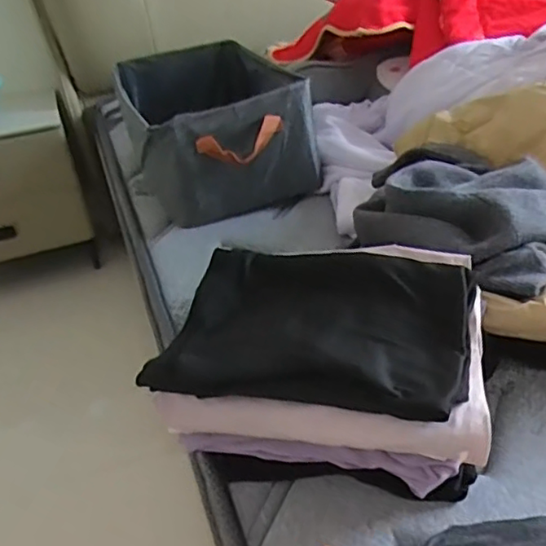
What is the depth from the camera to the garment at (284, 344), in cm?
57.2
